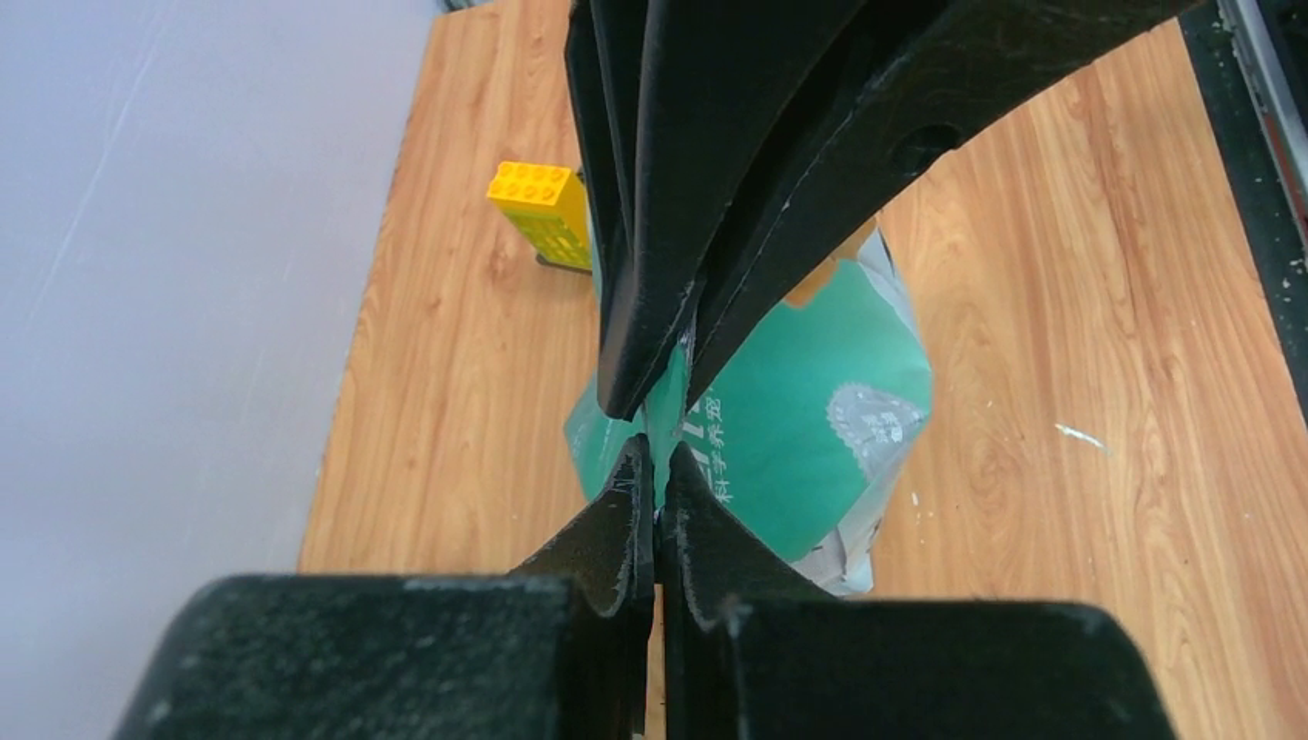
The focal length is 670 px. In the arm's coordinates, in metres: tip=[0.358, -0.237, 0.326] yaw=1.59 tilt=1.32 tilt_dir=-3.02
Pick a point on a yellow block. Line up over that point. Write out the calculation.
Yellow block: at (537, 191)
Where the gripper would land: (838, 592)
Error right in the picture ≈ -0.172 m
Error up in the picture ≈ 0.268 m
Picture right, in the arm's axes = (cos(yaw), sin(yaw)) = (cos(1.59), sin(1.59)) = (-0.019, 1.000)
Picture up, in the arm's axes = (-sin(yaw), cos(yaw)) = (-1.000, -0.019)
Move = error right × picture right + error up × picture up = -0.172 × (-0.019, 1.000) + 0.268 × (-1.000, -0.019) = (-0.265, -0.177) m
Goal = tip + move = (0.358, -0.237) + (-0.265, -0.177) = (0.093, -0.414) m
Distance to move = √((-0.265)² + (-0.177)²) = 0.319 m
Lined up before the move (within 0.02 m)? 0.319 ≥ 0.02, so no
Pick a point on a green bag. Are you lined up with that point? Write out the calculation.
Green bag: at (801, 427)
Where the gripper would land: (838, 592)
Error right in the picture ≈ 0.022 m (measured in the arm's xy plane; from this camera angle, the point appears left of the landing spot)
Error up in the picture ≈ 0.026 m
Picture right, in the arm's axes = (cos(yaw), sin(yaw)) = (cos(1.59), sin(1.59)) = (-0.019, 1.000)
Picture up, in the arm's axes = (-sin(yaw), cos(yaw)) = (-1.000, -0.019)
Move = error right × picture right + error up × picture up = 0.022 × (-0.019, 1.000) + 0.026 × (-1.000, -0.019) = (-0.026, 0.022) m
Goal = tip + move = (0.358, -0.237) + (-0.026, 0.022) = (0.332, -0.215) m
Distance to move = √((-0.026)² + 0.022²) = 0.034 m
Lined up (within 0.02 m)? 0.034 ≥ 0.02, so no
